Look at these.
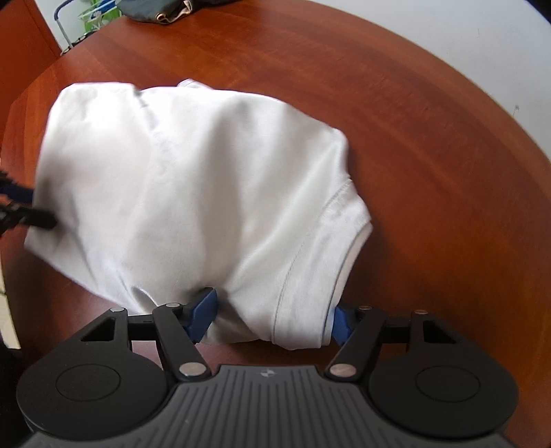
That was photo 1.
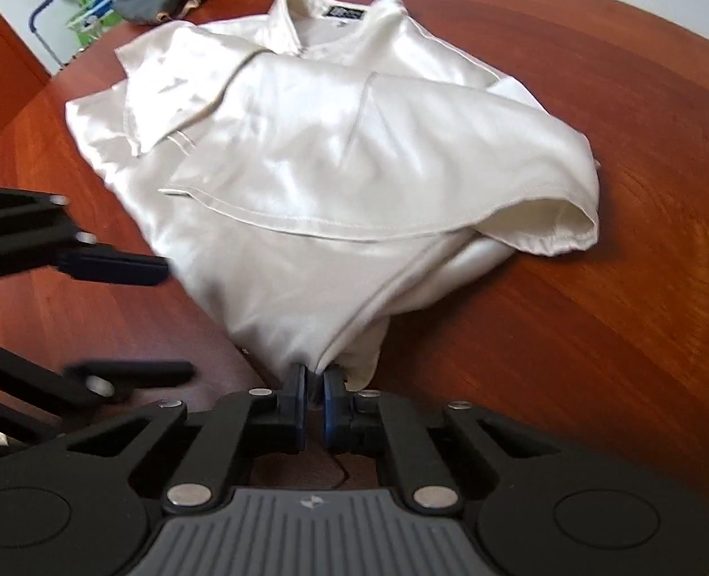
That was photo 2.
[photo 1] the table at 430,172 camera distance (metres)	0.222
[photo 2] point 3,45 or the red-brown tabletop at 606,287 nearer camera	red-brown tabletop at 606,287
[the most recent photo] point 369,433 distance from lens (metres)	0.089
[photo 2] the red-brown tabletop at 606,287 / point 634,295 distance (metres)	0.017
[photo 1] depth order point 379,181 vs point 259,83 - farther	point 259,83
